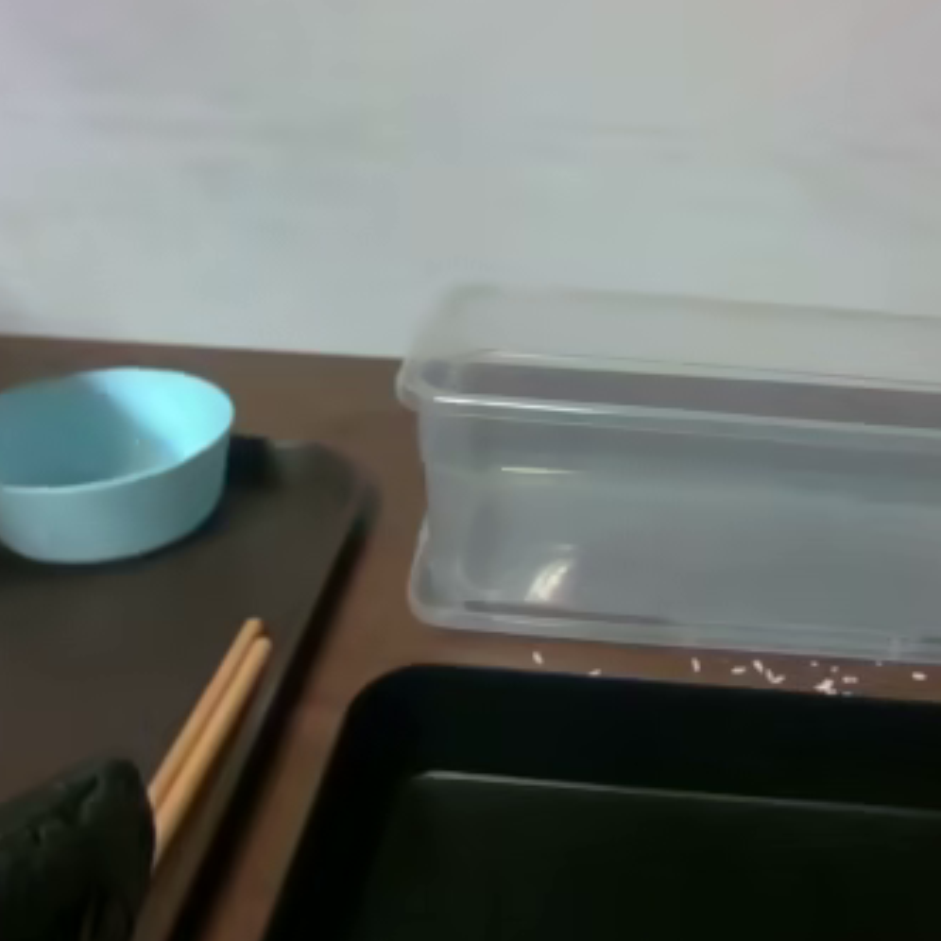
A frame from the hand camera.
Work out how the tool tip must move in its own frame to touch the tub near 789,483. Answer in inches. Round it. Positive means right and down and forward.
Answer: (+3, +3, +11)
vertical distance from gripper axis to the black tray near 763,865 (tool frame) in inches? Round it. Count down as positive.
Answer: +6
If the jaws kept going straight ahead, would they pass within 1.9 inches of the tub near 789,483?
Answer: no
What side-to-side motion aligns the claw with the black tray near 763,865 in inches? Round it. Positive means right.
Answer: +2
